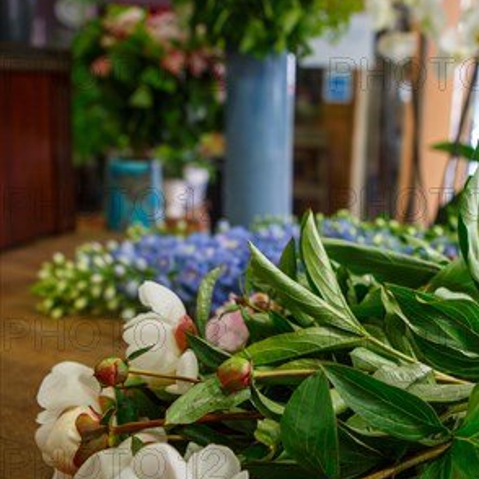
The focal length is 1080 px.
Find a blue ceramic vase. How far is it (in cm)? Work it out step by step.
Pixel: (258, 137)
Opposite edges: (248, 225), (261, 59)
Span in the image = √((261 - 248)² + (225 - 59)²) = 167 px
True span ≈ 28.0 cm
Depth = focal length · true span / span in the image = 1080 · 28.0 / 167 = 181.1 cm
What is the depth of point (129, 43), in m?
1.997
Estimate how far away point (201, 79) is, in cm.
203.5
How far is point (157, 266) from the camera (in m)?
1.434
